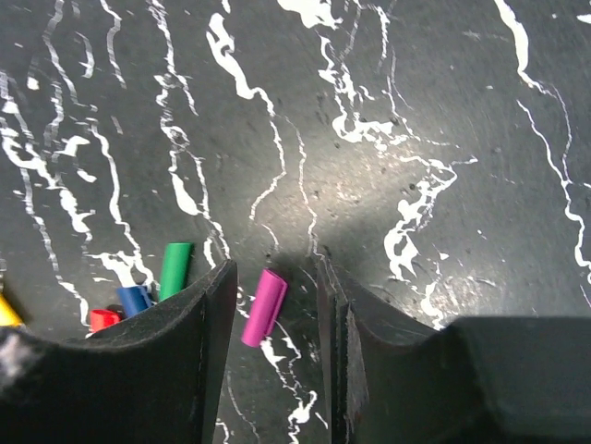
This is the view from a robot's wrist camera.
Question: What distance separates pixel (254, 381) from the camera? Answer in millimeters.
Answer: 206 mm.

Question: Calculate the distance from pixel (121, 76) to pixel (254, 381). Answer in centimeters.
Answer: 19.5 cm.

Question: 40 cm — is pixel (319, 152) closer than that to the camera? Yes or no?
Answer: Yes.

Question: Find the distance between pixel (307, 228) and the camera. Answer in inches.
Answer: 7.9 in.

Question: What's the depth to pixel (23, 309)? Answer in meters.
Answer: 0.225 m.

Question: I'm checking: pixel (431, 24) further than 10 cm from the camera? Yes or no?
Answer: Yes.

